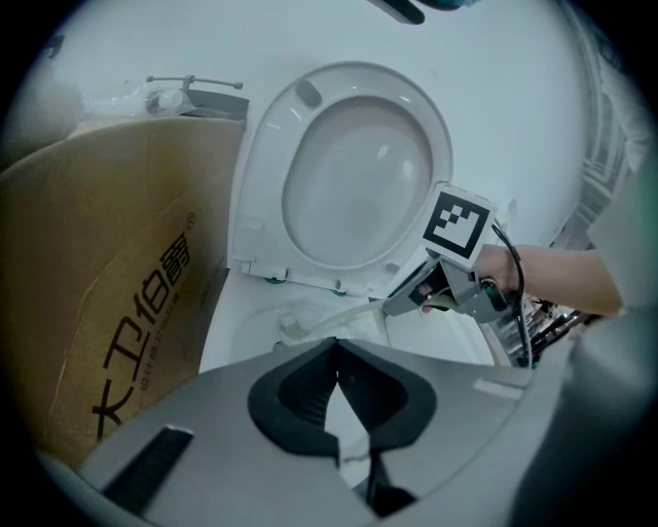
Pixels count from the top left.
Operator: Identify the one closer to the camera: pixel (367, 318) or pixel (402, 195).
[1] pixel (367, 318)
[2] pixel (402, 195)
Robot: [2]
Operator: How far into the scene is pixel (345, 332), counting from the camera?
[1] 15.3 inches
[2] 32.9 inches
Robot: [1]
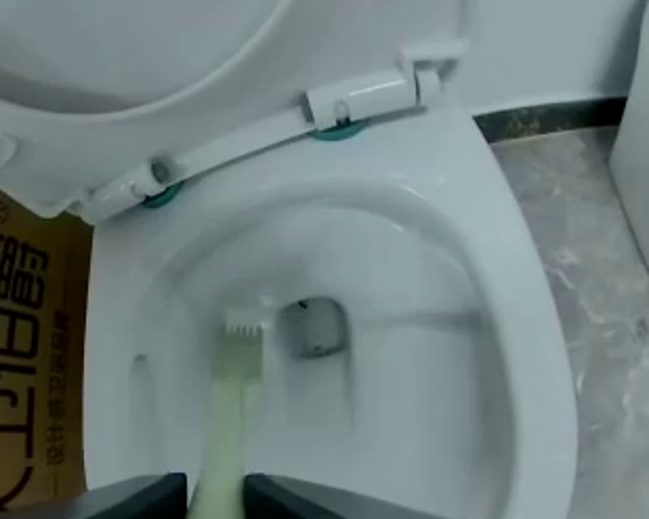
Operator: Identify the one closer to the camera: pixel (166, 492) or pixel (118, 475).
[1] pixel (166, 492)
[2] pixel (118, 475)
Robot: [1]
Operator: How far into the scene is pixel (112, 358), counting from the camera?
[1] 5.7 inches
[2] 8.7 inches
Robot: [2]
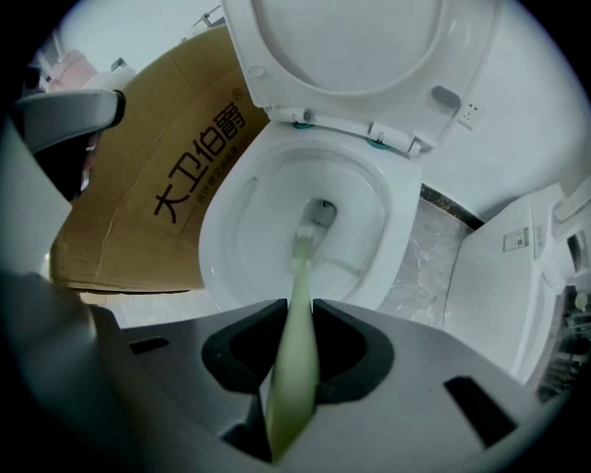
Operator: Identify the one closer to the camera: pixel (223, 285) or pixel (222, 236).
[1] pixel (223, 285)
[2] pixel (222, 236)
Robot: [1]
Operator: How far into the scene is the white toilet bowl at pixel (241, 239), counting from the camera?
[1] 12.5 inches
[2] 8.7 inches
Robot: [1]
